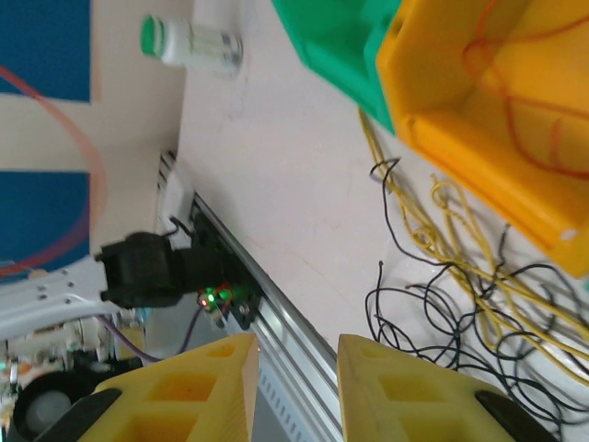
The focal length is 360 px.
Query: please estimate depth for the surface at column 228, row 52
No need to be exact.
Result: 42 centimeters
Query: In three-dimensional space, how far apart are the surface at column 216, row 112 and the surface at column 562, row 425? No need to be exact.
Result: 47 centimeters
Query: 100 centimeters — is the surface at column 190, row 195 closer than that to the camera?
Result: yes
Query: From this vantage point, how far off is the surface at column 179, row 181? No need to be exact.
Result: 58 centimeters
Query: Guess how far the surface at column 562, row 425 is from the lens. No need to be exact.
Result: 19 centimeters
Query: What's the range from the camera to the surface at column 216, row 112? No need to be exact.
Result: 50 centimeters
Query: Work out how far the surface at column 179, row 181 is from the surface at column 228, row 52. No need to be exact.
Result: 24 centimeters
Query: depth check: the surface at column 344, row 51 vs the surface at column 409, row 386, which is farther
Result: the surface at column 344, row 51
